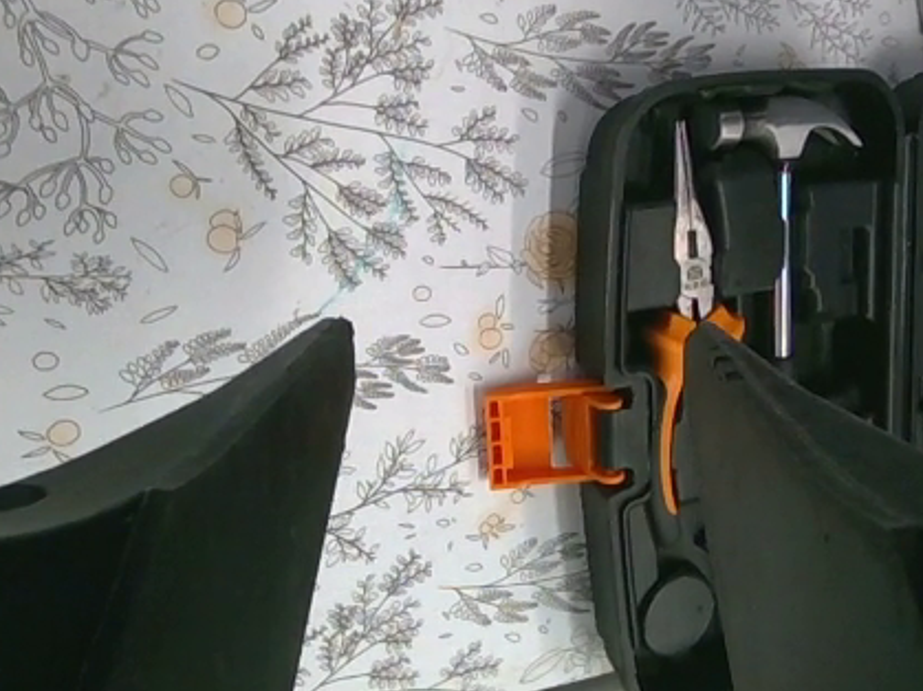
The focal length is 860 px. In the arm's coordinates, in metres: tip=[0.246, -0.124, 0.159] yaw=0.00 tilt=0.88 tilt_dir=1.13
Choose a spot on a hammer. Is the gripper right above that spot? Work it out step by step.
Hammer: at (787, 122)
Spot straight below the gripper: (315, 240)
Error right in the picture ≈ 0.176 m
Error up in the picture ≈ 0.039 m
Picture right, in the arm's axes = (cos(yaw), sin(yaw)) = (cos(0.00), sin(0.00)) = (1.000, 0.000)
Picture up, in the arm's axes = (-sin(yaw), cos(yaw)) = (0.000, 1.000)
Move = error right × picture right + error up × picture up = 0.176 × (1.000, 0.000) + 0.039 × (0.000, 1.000) = (0.176, 0.039) m
Target = tip + move = (0.246, -0.124) + (0.176, 0.039) = (0.422, -0.085) m
Distance to move = √(0.176² + 0.039²) = 0.180 m
Lined up (within 0.02 m)? 0.180 ≥ 0.02, so no
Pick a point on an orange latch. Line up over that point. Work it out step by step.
Orange latch: at (518, 412)
Spot straight below the gripper: (315, 240)
Error right in the picture ≈ 0.070 m
Error up in the picture ≈ -0.067 m
Picture right, in the arm's axes = (cos(yaw), sin(yaw)) = (cos(0.00), sin(0.00)) = (1.000, 0.000)
Picture up, in the arm's axes = (-sin(yaw), cos(yaw)) = (0.000, 1.000)
Move = error right × picture right + error up × picture up = 0.070 × (1.000, 0.000) + (-0.067) × (0.000, 1.000) = (0.070, -0.067) m
Target = tip + move = (0.246, -0.124) + (0.070, -0.067) = (0.316, -0.191) m
Distance to move = √(0.070² + (-0.067)²) = 0.097 m
Lined up before the move (within 0.02 m)? 0.097 ≥ 0.02, so no
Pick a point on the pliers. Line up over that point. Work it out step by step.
Pliers: at (699, 304)
Spot straight below the gripper: (315, 240)
Error right in the picture ≈ 0.139 m
Error up in the picture ≈ -0.030 m
Picture right, in the arm's axes = (cos(yaw), sin(yaw)) = (cos(0.00), sin(0.00)) = (1.000, 0.000)
Picture up, in the arm's axes = (-sin(yaw), cos(yaw)) = (0.000, 1.000)
Move = error right × picture right + error up × picture up = 0.139 × (1.000, 0.000) + (-0.030) × (0.000, 1.000) = (0.139, -0.030) m
Target = tip + move = (0.246, -0.124) + (0.139, -0.030) = (0.385, -0.154) m
Distance to move = √(0.139² + (-0.030)²) = 0.142 m
Lined up before the move (within 0.02 m)? 0.142 ≥ 0.02, so no
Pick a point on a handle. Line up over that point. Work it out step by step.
Handle: at (666, 337)
Spot straight below the gripper: (315, 240)
Error right in the picture ≈ 0.122 m
Error up in the picture ≈ -0.041 m
Picture right, in the arm's axes = (cos(yaw), sin(yaw)) = (cos(0.00), sin(0.00)) = (1.000, 0.000)
Picture up, in the arm's axes = (-sin(yaw), cos(yaw)) = (0.000, 1.000)
Move = error right × picture right + error up × picture up = 0.122 × (1.000, 0.000) + (-0.041) × (0.000, 1.000) = (0.122, -0.041) m
Target = tip + move = (0.246, -0.124) + (0.122, -0.041) = (0.368, -0.165) m
Distance to move = √(0.122² + (-0.041)²) = 0.129 m
Lined up before the move (within 0.02 m)? 0.129 ≥ 0.02, so no
